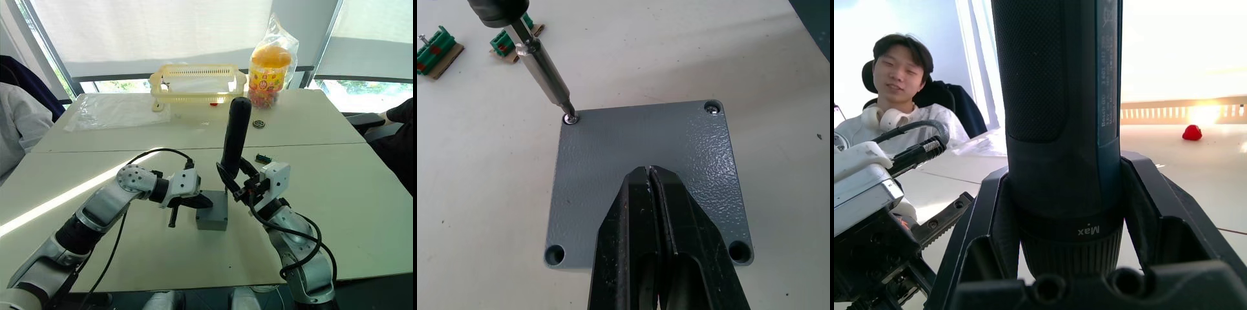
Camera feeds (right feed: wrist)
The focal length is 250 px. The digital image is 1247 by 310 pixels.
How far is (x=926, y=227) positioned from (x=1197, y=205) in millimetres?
129

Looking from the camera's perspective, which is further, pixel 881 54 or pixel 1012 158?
pixel 881 54

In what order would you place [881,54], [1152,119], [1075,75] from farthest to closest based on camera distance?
1. [881,54]
2. [1152,119]
3. [1075,75]

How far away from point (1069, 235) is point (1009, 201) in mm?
22

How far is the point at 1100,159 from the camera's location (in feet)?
0.232

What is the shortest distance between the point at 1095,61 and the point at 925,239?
12.6cm

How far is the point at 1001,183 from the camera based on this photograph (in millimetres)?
82

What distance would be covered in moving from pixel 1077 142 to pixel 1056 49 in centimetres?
2.4

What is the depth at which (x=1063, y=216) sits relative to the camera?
0.247 feet

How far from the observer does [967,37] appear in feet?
3.153

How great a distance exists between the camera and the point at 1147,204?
0.064 m

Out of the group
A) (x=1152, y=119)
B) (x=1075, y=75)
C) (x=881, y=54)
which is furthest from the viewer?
(x=881, y=54)

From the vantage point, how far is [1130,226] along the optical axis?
0.257 ft

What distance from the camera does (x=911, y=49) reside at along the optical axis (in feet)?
2.769

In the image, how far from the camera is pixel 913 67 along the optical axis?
858mm

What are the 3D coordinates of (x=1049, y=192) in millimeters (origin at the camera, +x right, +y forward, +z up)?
(3, 74, -11)

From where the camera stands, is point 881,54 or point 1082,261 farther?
point 881,54

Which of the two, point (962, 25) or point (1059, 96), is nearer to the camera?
point (1059, 96)

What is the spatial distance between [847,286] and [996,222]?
104mm

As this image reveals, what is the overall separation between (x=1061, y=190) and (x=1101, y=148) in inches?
0.64

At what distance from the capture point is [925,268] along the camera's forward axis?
0.457 feet

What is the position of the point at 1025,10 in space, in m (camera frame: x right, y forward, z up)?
(-0.004, 0.061, 0.035)

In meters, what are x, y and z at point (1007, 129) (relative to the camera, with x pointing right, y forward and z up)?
(-0.010, 0.077, 0.008)
